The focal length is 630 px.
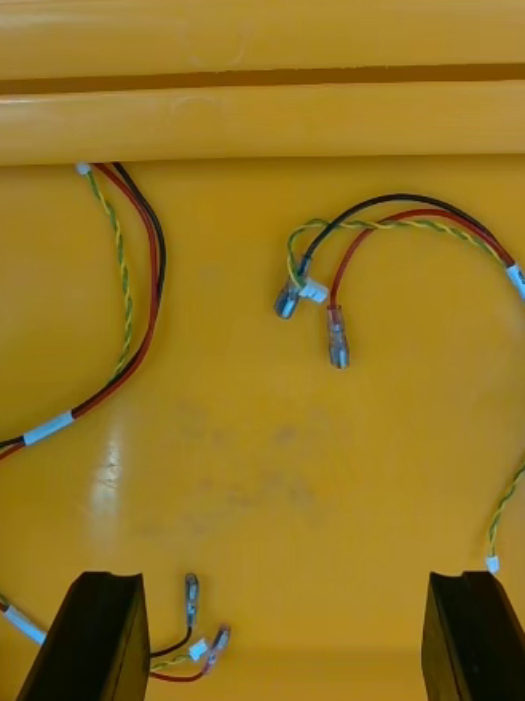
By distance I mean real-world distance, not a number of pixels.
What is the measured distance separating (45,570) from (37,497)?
3.9cm

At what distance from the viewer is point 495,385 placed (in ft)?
0.746

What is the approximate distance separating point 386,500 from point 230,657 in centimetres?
11.1

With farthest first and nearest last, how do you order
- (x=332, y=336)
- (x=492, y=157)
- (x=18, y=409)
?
(x=18, y=409) → (x=332, y=336) → (x=492, y=157)

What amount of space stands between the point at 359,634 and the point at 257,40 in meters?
0.254

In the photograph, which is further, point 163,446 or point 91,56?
point 163,446

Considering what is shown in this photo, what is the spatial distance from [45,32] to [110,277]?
10.1cm

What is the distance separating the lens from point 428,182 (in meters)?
0.196

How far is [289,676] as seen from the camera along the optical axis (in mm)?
303

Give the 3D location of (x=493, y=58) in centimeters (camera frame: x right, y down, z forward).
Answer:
(4.7, -5.9, 12.1)

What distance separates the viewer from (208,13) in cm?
12.1

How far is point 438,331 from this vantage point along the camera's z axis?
8.62 inches

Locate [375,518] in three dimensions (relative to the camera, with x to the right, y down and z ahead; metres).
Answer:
(0.046, 0.067, 0.258)

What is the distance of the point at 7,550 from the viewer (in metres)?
0.279

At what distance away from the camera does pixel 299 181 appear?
0.650ft

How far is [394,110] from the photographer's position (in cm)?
12.7

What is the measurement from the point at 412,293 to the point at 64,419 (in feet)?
0.445

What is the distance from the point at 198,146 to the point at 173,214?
75 mm

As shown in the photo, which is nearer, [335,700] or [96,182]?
[96,182]

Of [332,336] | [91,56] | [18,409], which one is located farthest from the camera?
[18,409]

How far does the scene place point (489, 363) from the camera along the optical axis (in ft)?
0.733

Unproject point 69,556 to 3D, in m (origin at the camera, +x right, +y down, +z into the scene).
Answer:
(-0.081, 0.086, 0.278)
